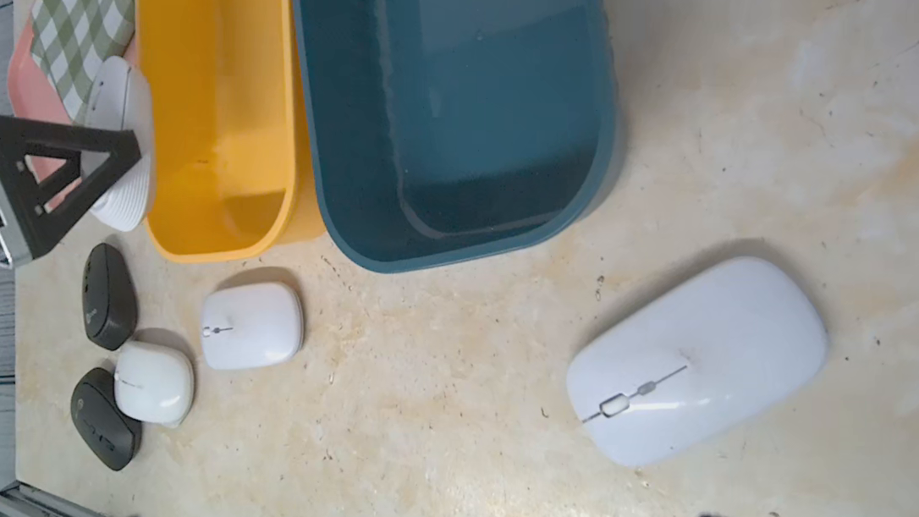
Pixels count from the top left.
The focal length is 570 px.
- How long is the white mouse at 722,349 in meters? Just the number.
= 0.110
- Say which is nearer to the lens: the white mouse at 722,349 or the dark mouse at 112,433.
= white mouse
